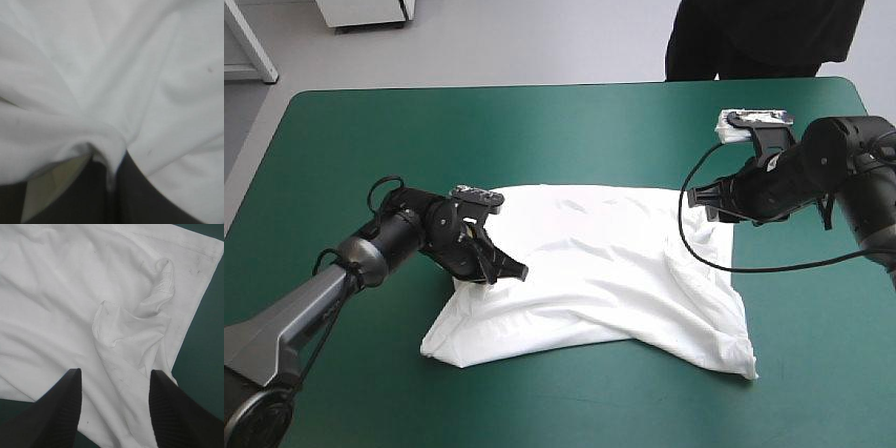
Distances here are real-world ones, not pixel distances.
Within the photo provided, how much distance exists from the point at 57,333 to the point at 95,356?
0.063 m

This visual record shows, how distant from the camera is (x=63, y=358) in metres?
0.318

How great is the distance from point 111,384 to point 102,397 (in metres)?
0.021

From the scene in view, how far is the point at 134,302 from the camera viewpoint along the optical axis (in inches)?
11.85

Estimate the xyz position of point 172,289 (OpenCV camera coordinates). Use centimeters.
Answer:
(7.3, -5.7, 27.6)

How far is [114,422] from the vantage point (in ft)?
0.966

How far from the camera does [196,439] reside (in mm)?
65

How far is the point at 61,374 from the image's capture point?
32.0 cm

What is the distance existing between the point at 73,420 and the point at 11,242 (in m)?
0.316

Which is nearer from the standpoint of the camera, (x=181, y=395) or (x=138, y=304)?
(x=181, y=395)

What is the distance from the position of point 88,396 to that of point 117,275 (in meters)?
0.164

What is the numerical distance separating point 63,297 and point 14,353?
106mm

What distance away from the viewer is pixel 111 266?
0.306 metres

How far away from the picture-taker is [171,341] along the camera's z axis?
0.961 ft

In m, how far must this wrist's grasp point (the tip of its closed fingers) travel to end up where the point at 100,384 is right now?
0.187

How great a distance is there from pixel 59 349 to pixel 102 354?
0.078 m

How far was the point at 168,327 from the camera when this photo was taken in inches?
11.46

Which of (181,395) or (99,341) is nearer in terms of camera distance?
(181,395)

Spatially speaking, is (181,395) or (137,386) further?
(137,386)

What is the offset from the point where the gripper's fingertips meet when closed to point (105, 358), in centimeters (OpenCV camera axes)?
(-1.0, 0.0, 14.7)

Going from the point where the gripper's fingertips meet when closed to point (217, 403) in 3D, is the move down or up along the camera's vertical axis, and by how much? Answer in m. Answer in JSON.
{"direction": "down", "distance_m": 0.057}

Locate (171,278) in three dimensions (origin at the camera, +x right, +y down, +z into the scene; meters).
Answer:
(0.072, -0.070, 0.278)

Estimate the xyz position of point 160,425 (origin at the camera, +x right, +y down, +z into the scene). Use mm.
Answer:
(21, 38, 101)

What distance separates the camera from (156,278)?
293 millimetres

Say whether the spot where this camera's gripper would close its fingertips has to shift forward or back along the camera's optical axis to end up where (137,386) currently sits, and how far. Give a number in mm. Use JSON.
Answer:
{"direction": "forward", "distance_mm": 151}
